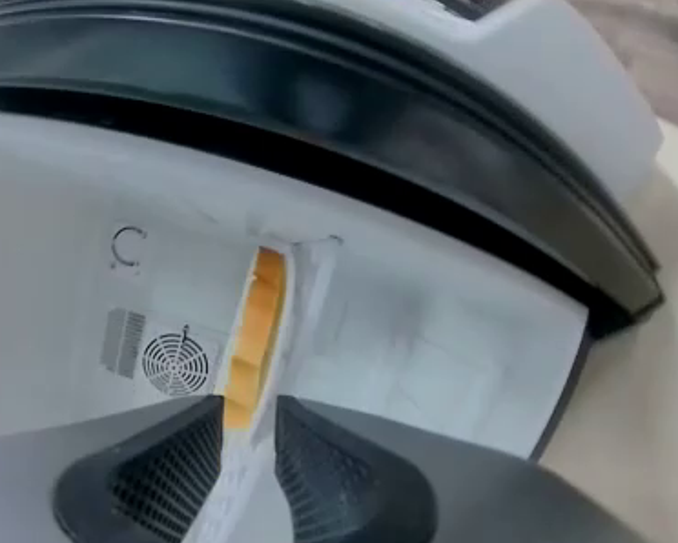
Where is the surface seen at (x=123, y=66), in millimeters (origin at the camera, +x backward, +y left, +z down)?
(-48, 53, -57)

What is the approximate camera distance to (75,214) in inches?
7.05

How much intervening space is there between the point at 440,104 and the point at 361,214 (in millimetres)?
50

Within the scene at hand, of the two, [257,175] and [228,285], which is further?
[228,285]

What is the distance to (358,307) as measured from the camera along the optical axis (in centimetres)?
33.6

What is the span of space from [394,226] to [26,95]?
0.167 metres

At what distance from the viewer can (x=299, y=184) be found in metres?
0.100

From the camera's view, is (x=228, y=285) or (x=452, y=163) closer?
(x=452, y=163)

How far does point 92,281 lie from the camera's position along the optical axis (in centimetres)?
22.9

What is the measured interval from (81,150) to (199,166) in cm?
5.4

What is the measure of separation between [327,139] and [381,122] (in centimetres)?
1.6

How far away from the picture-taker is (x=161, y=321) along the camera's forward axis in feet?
0.871

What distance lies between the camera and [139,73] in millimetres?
50

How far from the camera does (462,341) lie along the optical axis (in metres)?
0.263

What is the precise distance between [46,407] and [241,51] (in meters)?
0.379

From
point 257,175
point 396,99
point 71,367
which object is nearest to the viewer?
point 396,99

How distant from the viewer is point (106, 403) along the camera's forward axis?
0.250 metres

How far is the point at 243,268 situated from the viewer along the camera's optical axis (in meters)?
0.291

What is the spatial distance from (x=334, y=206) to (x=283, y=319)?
8.3cm

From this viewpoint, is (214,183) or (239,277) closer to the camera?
(214,183)

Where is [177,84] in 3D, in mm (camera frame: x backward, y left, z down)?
(-56, 39, -51)

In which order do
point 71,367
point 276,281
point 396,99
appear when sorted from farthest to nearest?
point 71,367 → point 276,281 → point 396,99

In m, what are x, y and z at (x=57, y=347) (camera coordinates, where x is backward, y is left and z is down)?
(-0.186, 0.290, 0.087)
